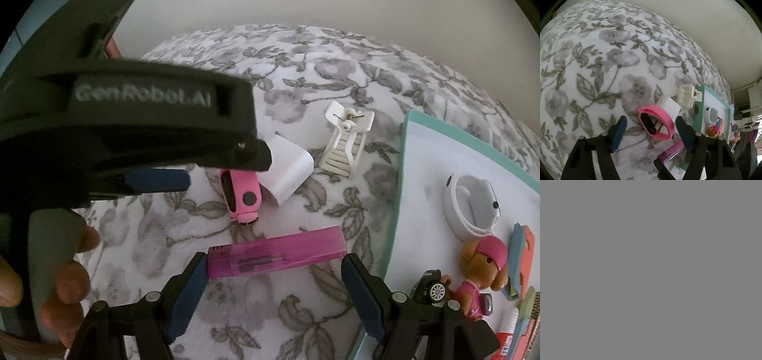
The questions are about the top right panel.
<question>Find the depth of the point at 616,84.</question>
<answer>13.8 centimeters</answer>
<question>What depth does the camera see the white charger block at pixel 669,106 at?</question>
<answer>13.7 centimeters</answer>
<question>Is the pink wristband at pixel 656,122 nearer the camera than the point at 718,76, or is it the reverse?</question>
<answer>the pink wristband at pixel 656,122</answer>
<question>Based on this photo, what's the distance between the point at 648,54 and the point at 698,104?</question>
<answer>17.3 centimeters</answer>
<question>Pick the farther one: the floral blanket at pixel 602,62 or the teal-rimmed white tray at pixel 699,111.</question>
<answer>the teal-rimmed white tray</answer>
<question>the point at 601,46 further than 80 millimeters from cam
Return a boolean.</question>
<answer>true</answer>
